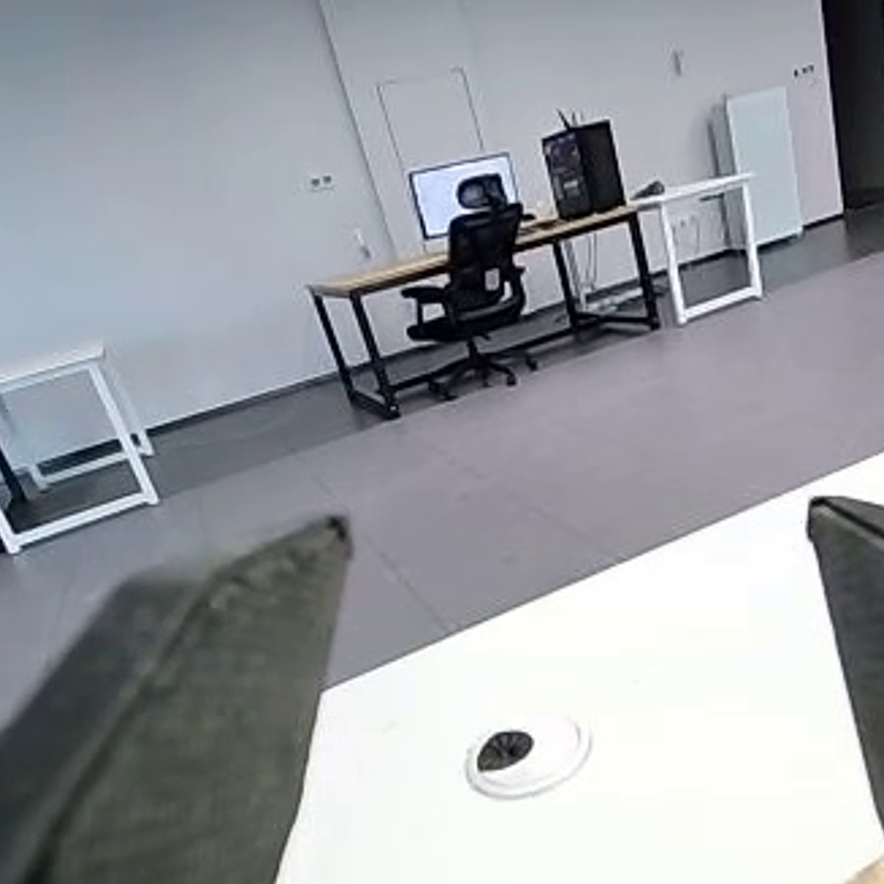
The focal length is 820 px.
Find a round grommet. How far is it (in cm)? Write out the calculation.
Position in the image: (521, 760)
Endpoints: (468, 772), (590, 745)
Span in pixels = sqrt((590 - 468)^2 + (772 - 745)^2) = 125 px
Actual span: about 6.0 cm
Depth = focal length * actual span / span in pixels = 820 * 6.0 / 125 = 39.4 cm
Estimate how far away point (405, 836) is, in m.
0.365
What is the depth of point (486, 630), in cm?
49.8
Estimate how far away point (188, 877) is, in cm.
6.5
